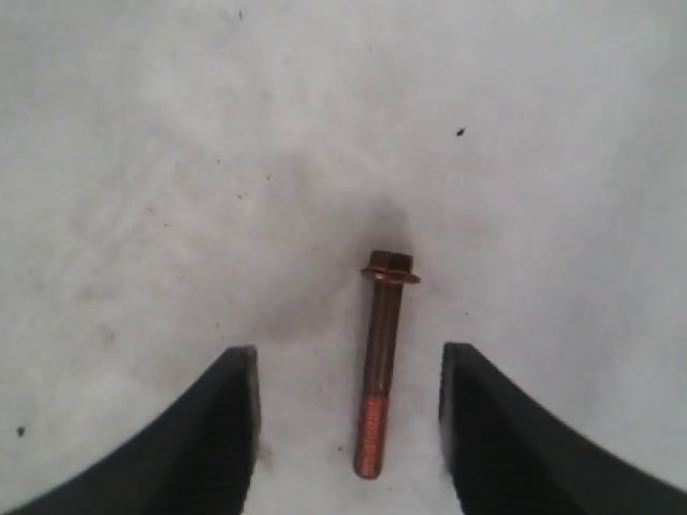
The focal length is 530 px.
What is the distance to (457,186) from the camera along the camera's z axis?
0.664 feet

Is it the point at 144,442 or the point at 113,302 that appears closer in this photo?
the point at 144,442

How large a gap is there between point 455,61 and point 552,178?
0.197 feet

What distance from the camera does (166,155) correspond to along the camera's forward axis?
0.580 feet

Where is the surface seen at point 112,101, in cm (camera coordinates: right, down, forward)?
(-7.6, -4.4, 17.5)

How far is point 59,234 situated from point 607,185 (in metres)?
0.204

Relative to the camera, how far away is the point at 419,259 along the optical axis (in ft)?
0.642

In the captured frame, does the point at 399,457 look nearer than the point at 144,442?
No

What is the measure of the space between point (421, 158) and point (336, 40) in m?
0.054

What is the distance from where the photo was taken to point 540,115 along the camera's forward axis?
21.4cm

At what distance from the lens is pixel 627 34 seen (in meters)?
0.228

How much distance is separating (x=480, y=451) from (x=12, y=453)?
0.141 m

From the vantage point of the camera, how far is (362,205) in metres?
0.192

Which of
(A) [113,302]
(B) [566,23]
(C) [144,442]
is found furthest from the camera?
(B) [566,23]

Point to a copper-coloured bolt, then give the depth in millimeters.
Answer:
(381, 366), 178 millimeters

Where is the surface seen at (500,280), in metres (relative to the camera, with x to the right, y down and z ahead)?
(0.060, 0.018, 0.203)

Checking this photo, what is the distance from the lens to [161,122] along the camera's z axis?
0.582ft

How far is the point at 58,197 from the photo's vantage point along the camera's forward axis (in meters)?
0.168
